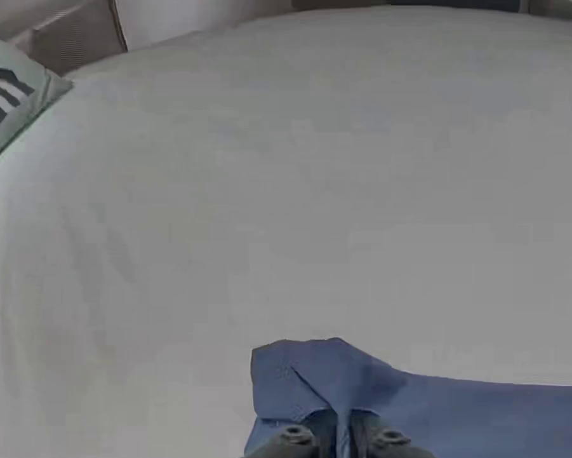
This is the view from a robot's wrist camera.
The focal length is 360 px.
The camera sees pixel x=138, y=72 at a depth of 64.4 centimetres.
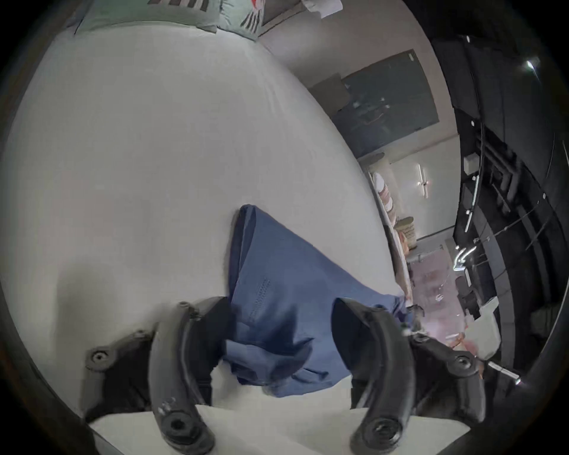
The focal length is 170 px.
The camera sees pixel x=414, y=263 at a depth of 587.2 centimetres.
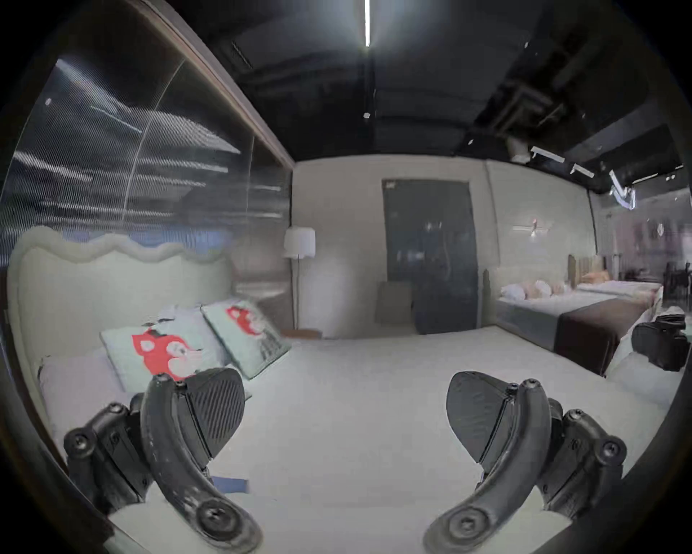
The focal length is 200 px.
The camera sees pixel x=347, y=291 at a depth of 287.3 centimetres.
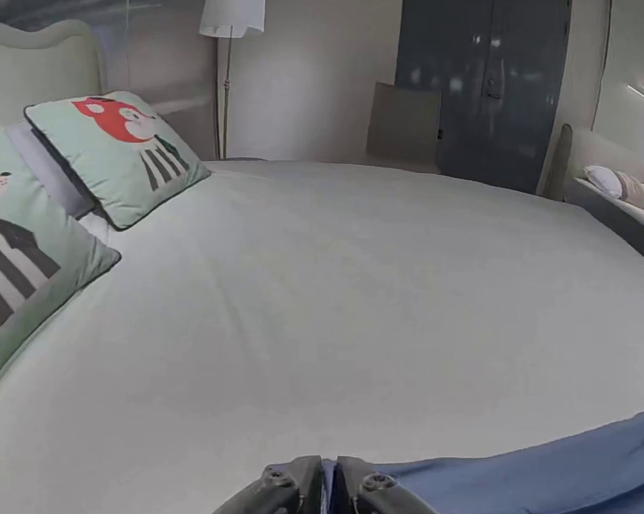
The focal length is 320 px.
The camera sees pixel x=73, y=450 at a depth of 19.6 centimetres.
